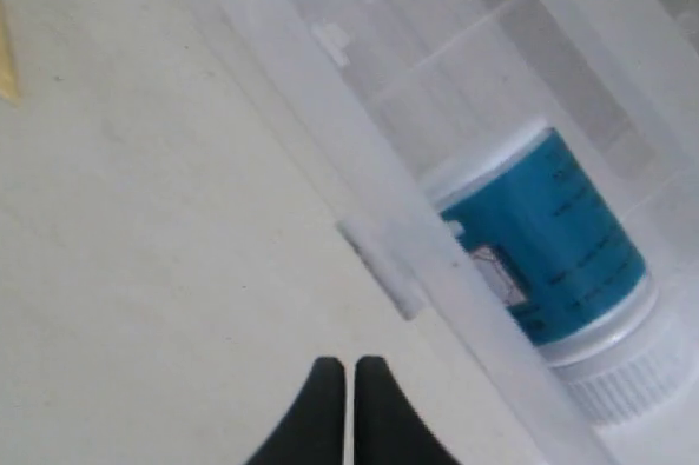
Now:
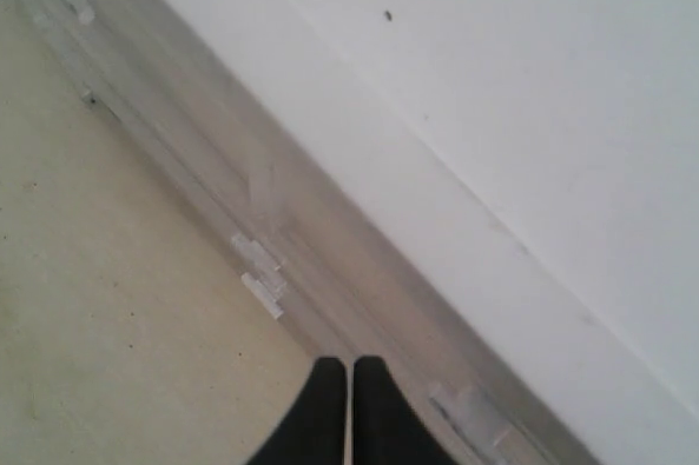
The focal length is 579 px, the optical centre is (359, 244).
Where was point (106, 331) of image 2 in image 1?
[180, 57]
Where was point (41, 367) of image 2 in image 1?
[114, 90]
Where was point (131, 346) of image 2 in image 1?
[207, 75]
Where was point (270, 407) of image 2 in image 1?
[353, 148]
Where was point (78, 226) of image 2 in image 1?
out of view
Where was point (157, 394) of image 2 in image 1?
[237, 126]
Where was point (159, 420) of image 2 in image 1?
[241, 152]
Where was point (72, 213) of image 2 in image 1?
out of view
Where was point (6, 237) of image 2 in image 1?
out of view
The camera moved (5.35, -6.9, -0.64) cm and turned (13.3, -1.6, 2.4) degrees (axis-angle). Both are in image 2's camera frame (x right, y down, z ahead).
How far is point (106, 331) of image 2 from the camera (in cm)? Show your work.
Same point in image 1: (180, 57)
Lens distortion: small
Corrected for the turn = (180, 57) rotated by (-13.3, 1.6, -2.4) degrees = (200, 205)
Shift in y = 205 - 331 = -126 px
Pixels from centre = 205 - 244 = -39 px
Depth = (focal length · move down - pixels from centre · move ahead) / shift = (579 · (-6.9) - (-39) · (-0.64)) / (-126) = (-3995.1 - 24.96) / (-126) = -4020.06 / (-126) = 31.9 cm
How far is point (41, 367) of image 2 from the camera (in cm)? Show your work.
Same point in image 1: (114, 90)
Lens distortion: small
Corrected for the turn = (114, 90) rotated by (-13.3, 1.6, -2.4) degrees = (137, 238)
Shift in y = 238 - 367 = -129 px
Pixels from centre = 238 - 244 = -6 px
Depth = (focal length · move down - pixels from centre · move ahead) / shift = (579 · (-6.9) - (-6) · (-0.64)) / (-129) = (-3995.1 - 3.84) / (-129) = -3998.94 / (-129) = 31.0 cm
